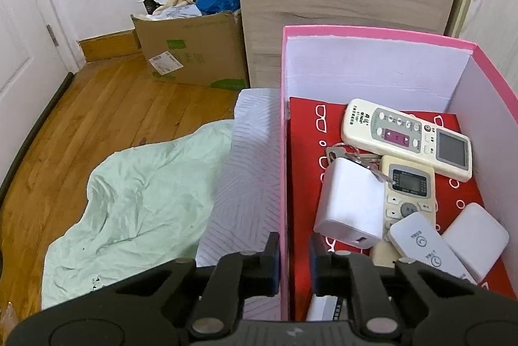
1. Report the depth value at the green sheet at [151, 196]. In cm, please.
Close to 63.0 centimetres.
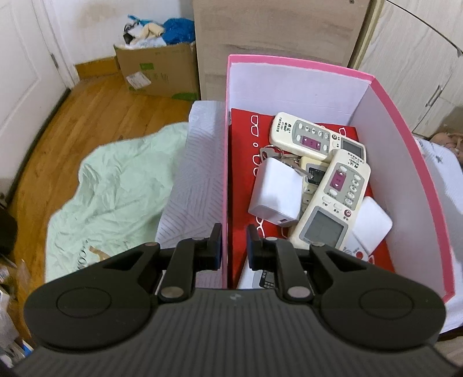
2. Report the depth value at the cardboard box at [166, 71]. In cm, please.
Close to 70.2 centimetres.
